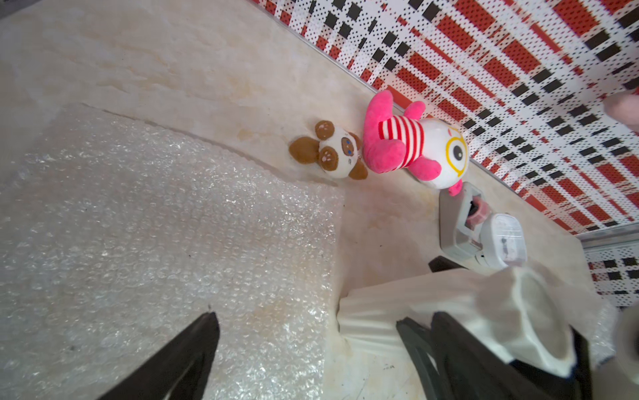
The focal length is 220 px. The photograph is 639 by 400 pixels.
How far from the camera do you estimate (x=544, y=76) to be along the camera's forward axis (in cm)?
40.0

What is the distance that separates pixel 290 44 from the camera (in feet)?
1.320

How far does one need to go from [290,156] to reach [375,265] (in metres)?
0.184

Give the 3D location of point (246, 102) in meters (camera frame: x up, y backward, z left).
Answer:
(0.126, -0.318, 0.105)

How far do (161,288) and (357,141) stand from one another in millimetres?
296

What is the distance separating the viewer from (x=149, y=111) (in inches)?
10.10

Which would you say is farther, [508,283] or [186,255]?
[186,255]

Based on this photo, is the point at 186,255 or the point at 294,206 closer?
the point at 186,255

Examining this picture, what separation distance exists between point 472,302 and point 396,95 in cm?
46.2

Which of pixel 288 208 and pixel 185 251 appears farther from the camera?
pixel 288 208

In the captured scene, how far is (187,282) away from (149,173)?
114mm

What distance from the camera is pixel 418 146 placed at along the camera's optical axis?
335 millimetres

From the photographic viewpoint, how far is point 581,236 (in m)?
0.622

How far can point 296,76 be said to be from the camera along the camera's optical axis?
0.378 m

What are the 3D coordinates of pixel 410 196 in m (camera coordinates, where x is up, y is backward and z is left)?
(0.002, -0.388, -0.154)

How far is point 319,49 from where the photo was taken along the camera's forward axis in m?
0.463

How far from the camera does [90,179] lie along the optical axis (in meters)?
0.211
